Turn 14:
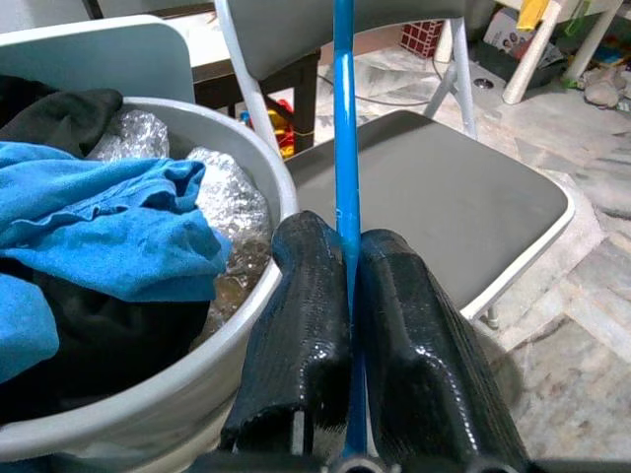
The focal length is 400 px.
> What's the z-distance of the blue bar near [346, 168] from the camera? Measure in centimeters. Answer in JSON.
{"value_cm": 10.7}
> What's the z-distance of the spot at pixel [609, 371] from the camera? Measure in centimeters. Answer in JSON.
{"value_cm": 88.4}
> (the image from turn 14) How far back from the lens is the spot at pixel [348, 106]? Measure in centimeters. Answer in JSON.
{"value_cm": 11.6}
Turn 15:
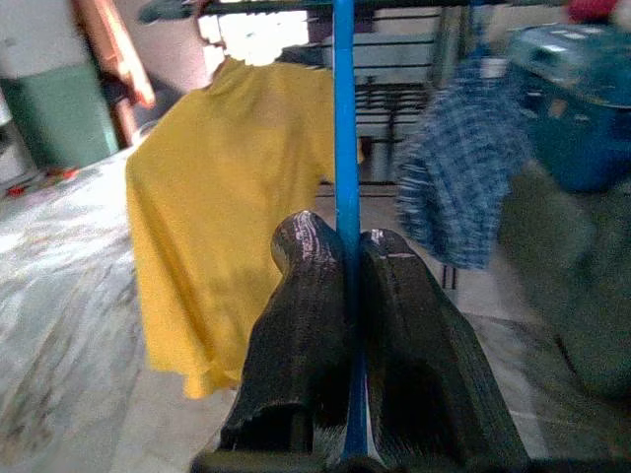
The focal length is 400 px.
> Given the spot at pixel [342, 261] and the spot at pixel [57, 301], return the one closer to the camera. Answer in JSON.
{"value": "spot at pixel [342, 261]"}
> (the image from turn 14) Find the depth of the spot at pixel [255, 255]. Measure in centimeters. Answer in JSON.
{"value_cm": 35.0}
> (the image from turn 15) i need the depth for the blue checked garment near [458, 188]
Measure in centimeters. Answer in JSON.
{"value_cm": 51.8}
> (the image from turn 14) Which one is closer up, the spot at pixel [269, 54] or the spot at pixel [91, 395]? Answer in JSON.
{"value": "spot at pixel [91, 395]"}
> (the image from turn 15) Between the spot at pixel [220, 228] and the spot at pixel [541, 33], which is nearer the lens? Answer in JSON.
{"value": "spot at pixel [220, 228]"}
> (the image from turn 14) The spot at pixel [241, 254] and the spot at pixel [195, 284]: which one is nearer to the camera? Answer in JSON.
{"value": "spot at pixel [195, 284]"}
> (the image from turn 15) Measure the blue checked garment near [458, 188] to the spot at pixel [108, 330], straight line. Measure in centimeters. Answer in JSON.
{"value_cm": 103.8}
